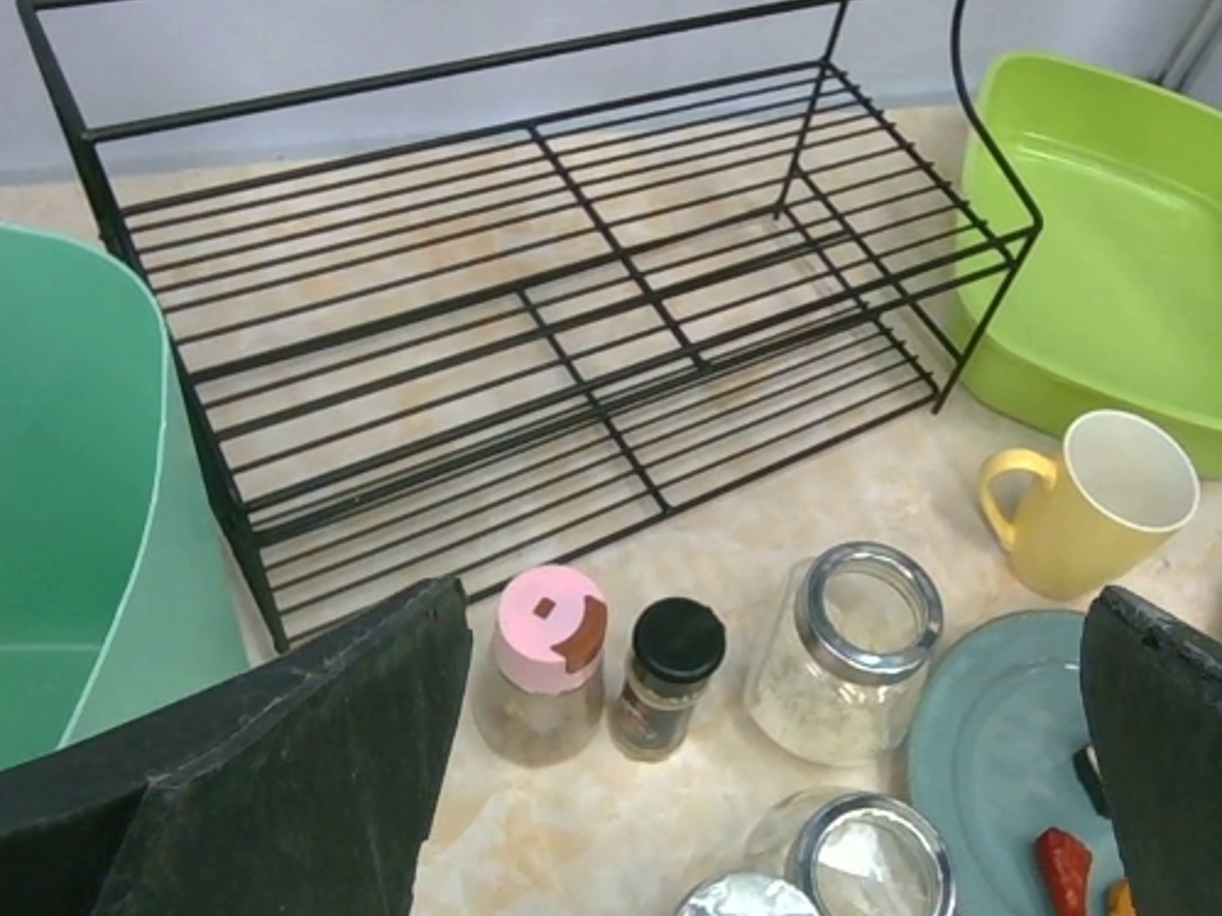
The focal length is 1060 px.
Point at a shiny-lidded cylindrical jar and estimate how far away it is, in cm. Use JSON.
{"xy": [850, 843], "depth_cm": 42.6}
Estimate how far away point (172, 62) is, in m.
0.656
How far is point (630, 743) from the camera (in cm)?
52.1
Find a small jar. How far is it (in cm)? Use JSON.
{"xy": [836, 677], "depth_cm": 48.2}
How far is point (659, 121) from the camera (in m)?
0.817
